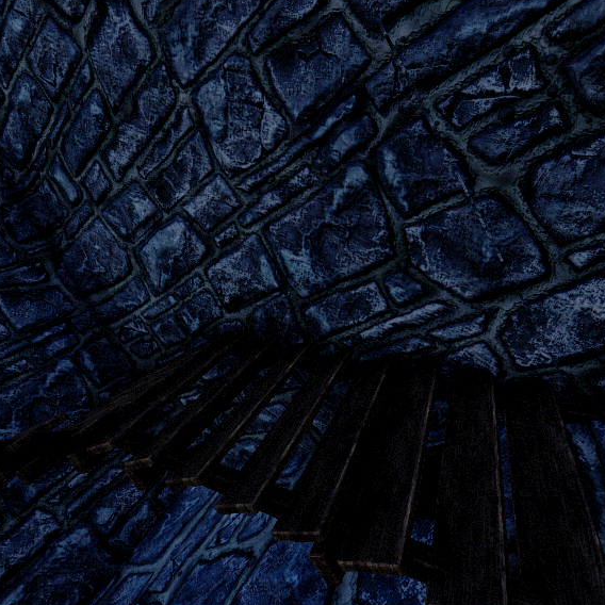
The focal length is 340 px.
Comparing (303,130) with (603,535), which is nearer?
(603,535)

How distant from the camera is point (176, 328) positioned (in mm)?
4285

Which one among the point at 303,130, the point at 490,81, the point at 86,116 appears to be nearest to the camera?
the point at 490,81

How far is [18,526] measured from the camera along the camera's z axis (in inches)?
139

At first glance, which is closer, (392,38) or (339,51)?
(392,38)

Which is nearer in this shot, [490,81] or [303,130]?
[490,81]

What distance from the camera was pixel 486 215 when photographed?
2.36 meters

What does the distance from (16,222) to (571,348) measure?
6.18 m

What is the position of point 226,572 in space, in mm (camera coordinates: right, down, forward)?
(-664, 2345, 3049)

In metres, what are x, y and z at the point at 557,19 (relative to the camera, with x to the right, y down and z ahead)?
(1.41, -1.57, 1.84)

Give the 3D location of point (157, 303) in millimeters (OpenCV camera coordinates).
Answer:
(-1818, -4, 4258)

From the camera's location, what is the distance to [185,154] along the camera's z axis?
323 centimetres

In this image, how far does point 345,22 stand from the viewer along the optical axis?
2.26 metres

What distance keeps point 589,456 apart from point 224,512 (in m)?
2.31

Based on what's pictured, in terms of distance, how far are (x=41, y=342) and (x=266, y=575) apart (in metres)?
3.69

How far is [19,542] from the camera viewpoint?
3510 millimetres

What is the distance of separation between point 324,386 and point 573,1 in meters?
2.79

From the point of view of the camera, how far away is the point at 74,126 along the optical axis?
12.2 ft

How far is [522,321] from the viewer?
99.3 inches

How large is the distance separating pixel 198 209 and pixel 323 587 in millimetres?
3301

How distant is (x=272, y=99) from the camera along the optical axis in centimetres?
268

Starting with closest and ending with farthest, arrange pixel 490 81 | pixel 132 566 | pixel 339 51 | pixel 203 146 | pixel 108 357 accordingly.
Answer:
pixel 490 81 → pixel 339 51 → pixel 203 146 → pixel 132 566 → pixel 108 357

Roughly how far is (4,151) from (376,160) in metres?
4.90
